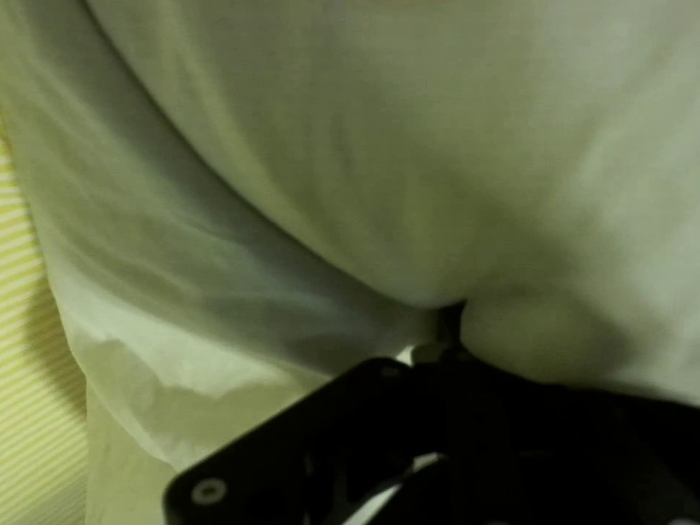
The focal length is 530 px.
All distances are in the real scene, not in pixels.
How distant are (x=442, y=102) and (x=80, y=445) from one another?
34.3 cm

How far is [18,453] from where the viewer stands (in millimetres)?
305

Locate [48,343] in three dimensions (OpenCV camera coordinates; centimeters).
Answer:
(-15.5, 4.2, 28.2)

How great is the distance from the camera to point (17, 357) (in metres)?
0.273

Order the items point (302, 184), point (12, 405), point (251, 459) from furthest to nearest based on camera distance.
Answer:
point (12, 405) → point (302, 184) → point (251, 459)

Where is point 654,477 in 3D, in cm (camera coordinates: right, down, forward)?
(4.5, 3.2, 7.6)

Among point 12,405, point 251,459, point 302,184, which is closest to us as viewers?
point 251,459

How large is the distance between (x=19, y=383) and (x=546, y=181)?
0.951ft

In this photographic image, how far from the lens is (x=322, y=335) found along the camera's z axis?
14.7 centimetres

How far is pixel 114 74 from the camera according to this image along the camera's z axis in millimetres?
137

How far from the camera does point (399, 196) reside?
107mm

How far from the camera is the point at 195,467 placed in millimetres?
92

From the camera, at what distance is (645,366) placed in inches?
3.76

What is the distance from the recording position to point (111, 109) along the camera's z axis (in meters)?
0.140

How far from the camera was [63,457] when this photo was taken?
336 millimetres

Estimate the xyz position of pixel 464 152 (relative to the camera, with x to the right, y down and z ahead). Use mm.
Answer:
(20, -19, 93)

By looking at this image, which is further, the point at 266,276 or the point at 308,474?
the point at 266,276

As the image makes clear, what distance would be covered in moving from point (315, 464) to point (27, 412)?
0.264 m

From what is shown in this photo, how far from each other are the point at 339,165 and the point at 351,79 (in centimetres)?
1.9

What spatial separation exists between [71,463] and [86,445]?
0.013 metres

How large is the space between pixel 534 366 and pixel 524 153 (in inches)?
1.77

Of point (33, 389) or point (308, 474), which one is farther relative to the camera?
point (33, 389)

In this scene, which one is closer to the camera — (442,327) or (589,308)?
(589,308)
